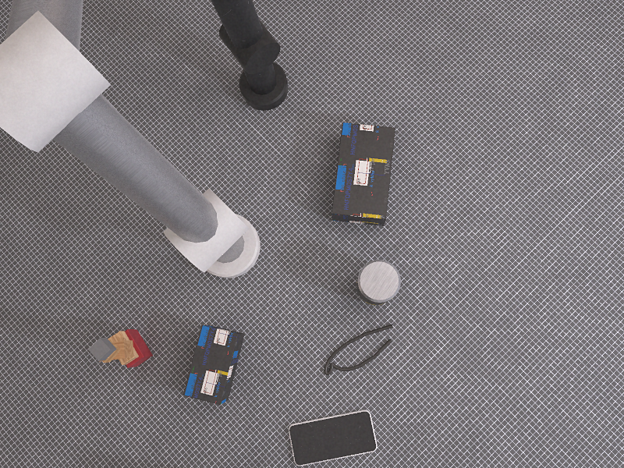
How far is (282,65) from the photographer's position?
3.847ft

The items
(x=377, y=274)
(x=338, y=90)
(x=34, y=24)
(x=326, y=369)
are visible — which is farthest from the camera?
(x=338, y=90)

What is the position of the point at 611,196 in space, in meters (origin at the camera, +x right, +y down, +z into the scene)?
(0.571, -0.072, 1.091)

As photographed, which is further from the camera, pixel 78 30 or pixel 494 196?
pixel 494 196

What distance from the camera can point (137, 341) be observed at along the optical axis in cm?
105.7

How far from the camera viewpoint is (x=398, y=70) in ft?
3.796

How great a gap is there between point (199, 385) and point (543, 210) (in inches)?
28.26

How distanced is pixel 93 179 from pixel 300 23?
0.532 metres

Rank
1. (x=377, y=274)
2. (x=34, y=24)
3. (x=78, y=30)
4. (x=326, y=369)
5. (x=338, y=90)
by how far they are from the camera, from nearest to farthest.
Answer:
(x=34, y=24)
(x=78, y=30)
(x=377, y=274)
(x=326, y=369)
(x=338, y=90)

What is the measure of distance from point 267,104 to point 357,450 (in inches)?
26.54

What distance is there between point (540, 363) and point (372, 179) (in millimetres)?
457

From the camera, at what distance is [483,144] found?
112.2cm

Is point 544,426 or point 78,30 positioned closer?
point 78,30

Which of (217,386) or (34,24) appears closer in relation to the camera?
(34,24)

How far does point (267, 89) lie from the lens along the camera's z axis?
1106 millimetres

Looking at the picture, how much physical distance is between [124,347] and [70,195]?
36.2 cm

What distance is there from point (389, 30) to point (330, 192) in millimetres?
361

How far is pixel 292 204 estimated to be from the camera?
1122 mm

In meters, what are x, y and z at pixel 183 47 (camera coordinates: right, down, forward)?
(-0.267, -0.388, 1.191)

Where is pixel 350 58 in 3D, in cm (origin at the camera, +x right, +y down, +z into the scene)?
(7.9, -35.9, 116.7)

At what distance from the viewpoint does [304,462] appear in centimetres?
103.2

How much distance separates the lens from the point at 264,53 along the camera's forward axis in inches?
37.61

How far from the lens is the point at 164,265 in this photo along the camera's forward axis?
111.5cm
